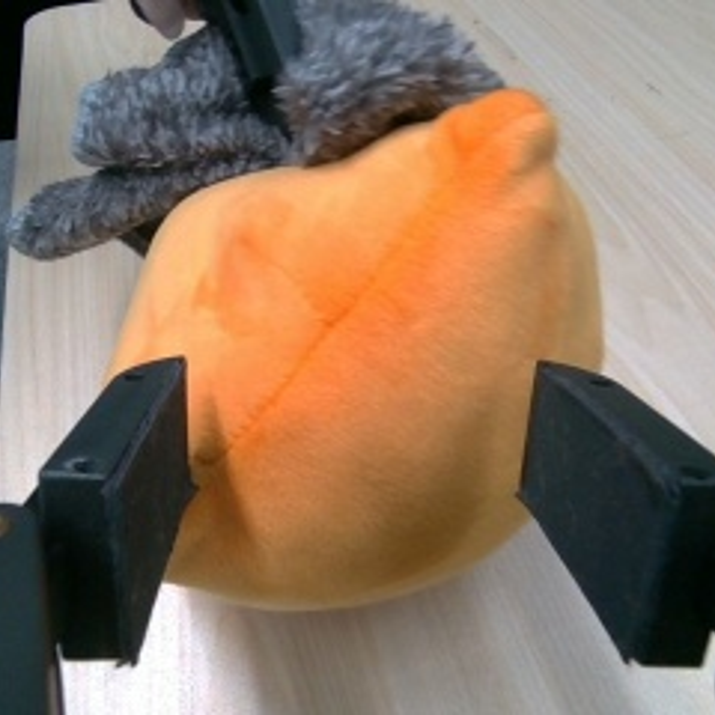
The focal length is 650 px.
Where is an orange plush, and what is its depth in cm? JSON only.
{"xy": [367, 284], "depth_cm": 12.6}
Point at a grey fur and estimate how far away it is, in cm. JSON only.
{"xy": [174, 135], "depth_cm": 16.4}
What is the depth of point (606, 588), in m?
0.080
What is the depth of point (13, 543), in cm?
6.4
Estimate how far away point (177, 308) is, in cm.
13.5
